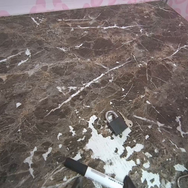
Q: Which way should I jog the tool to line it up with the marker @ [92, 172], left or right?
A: left
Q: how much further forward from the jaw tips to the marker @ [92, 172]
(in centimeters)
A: 8.1 cm
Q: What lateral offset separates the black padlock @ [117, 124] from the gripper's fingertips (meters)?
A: right: 0.033 m
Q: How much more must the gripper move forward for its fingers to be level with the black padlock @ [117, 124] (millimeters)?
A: 158 mm
